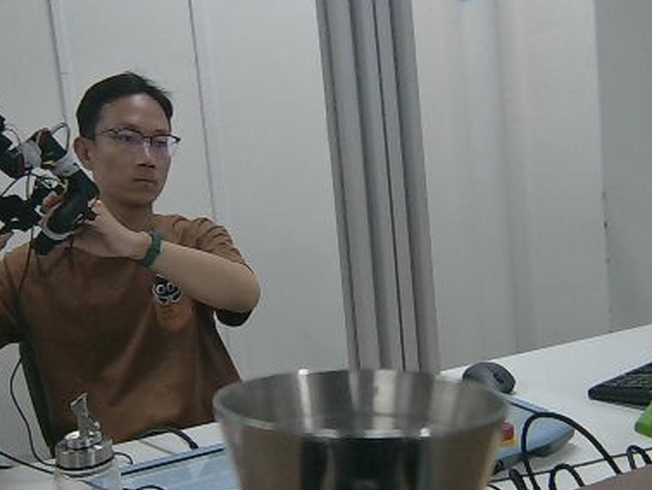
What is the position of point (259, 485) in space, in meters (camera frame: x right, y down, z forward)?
(-0.010, 0.035, 0.115)

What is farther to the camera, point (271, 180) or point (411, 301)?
point (271, 180)

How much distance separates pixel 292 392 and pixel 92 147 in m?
1.461

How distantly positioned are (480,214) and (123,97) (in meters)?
1.546

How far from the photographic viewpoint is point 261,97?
2.551 m

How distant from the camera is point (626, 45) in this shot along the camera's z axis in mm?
2393

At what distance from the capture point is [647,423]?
3.105 feet

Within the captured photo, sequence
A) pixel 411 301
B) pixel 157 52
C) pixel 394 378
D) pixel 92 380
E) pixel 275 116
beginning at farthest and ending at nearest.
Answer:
pixel 275 116, pixel 157 52, pixel 92 380, pixel 411 301, pixel 394 378

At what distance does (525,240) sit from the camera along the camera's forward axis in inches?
105.34

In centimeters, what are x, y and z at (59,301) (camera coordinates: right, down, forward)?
(-49.2, 10.4, 146.2)

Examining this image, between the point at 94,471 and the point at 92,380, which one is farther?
the point at 92,380

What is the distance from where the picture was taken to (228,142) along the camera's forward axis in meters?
2.511

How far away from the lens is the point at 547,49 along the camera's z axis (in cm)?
251.2

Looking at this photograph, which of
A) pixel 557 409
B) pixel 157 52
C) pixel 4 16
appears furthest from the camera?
pixel 157 52

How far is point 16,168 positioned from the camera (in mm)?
1070

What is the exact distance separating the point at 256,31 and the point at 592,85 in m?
1.027

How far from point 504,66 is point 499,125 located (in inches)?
7.41

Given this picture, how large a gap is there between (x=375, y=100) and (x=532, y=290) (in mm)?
2230

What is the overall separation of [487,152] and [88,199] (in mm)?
1804

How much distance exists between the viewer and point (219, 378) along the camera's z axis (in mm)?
1517

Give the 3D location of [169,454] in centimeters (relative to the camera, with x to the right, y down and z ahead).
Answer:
(-22.0, 29.6, 111.7)

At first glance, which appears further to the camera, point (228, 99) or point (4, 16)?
point (228, 99)

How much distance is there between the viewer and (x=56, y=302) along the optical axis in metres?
1.463
